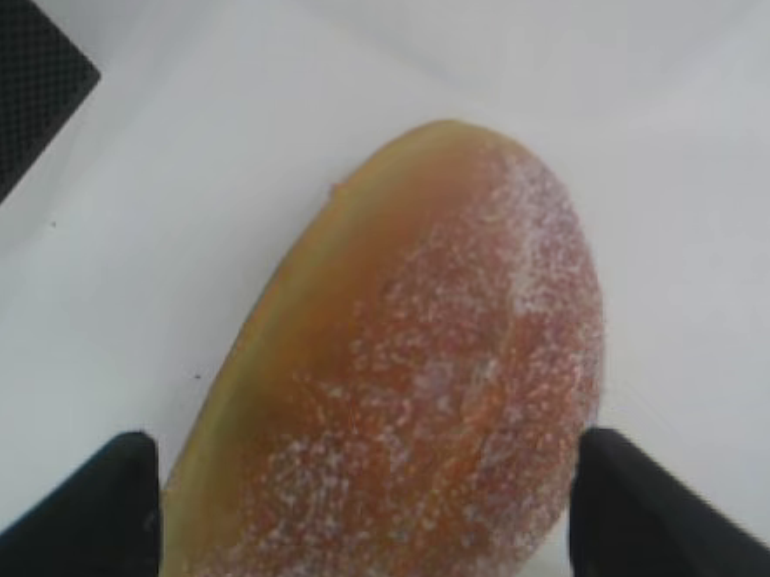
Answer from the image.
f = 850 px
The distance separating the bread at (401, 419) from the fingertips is 2 centimetres.
